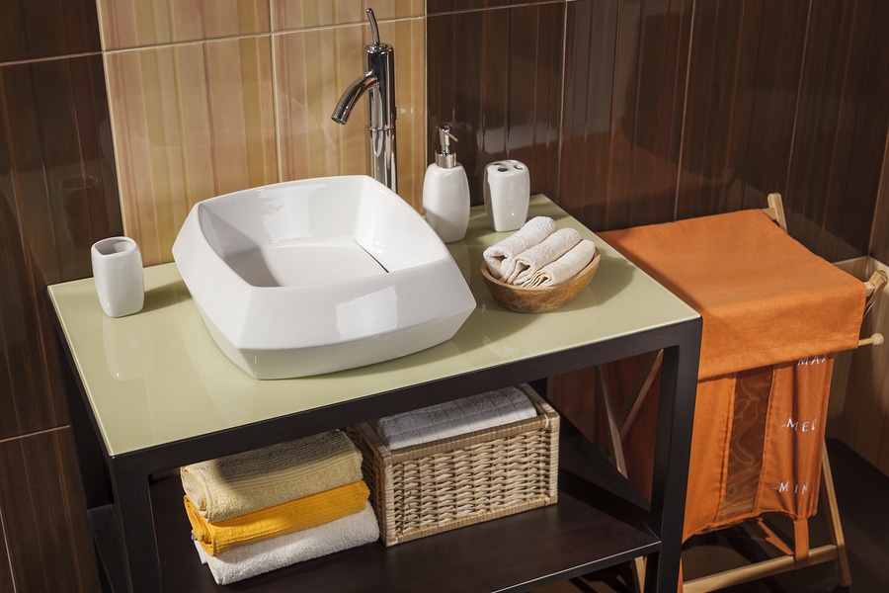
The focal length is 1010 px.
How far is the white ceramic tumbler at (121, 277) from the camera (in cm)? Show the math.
Edge pixels: (112, 237), (125, 316)
Real size ≈ 11.9 cm
Size in pixels = √((125 - 112)² + (316 - 237)²) = 80 px
Depth = focal length × real size / size in pixels = 1010 × 11.9 / 80 = 150.2 cm
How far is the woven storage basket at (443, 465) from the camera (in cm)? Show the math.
Edge pixels: (363, 476), (560, 425)
Real size ≈ 33.0 cm
Size in pixels = √((560 - 363)² + (476 - 425)²) = 203 px
Depth = focal length × real size / size in pixels = 1010 × 33.0 / 203 = 164.2 cm
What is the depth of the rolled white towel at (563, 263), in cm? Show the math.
Edge pixels: (528, 287), (593, 242)
Real size ≈ 11.9 cm
Size in pixels = √((593 - 528)² + (287 - 242)²) = 79 px
Depth = focal length × real size / size in pixels = 1010 × 11.9 / 79 = 152.1 cm
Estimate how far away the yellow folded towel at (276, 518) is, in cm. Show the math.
Edge pixels: (189, 522), (365, 508)
Real size ≈ 26.7 cm
Size in pixels = √((365 - 189)² + (522 - 508)²) = 177 px
Depth = focal length × real size / size in pixels = 1010 × 26.7 / 177 = 152.4 cm
